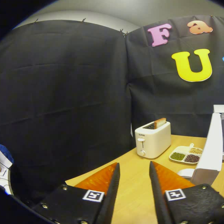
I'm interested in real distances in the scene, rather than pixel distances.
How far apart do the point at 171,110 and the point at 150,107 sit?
18.9 centimetres

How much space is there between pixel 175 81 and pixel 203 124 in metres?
0.430

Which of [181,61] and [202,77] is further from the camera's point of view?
[181,61]

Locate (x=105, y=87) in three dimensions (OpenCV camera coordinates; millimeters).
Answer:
(-60, -216, 864)

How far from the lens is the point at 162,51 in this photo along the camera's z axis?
30.11 inches

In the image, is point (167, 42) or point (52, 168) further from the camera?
point (167, 42)

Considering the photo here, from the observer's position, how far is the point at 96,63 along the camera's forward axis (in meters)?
0.810

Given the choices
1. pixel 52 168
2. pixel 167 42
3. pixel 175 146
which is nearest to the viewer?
pixel 175 146

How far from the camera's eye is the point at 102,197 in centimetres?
6.0

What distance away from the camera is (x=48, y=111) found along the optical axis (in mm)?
635

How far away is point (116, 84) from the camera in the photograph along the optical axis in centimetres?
92.2

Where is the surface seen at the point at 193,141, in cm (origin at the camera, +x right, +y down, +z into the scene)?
(47.8, 20.2, 51.2)

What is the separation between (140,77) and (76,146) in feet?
2.768

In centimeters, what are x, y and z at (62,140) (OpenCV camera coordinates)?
(-34.1, 20.5, 68.2)

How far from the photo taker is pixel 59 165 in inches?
25.48

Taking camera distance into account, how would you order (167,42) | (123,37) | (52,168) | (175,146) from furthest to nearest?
(123,37) → (167,42) → (52,168) → (175,146)

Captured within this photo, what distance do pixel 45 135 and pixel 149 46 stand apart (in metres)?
1.176

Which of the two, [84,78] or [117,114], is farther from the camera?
[117,114]

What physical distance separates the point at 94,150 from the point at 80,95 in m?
0.479

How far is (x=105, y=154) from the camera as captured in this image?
86.0cm

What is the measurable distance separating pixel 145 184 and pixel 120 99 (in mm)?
765

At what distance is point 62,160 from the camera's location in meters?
0.667

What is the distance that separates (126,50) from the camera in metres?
0.976
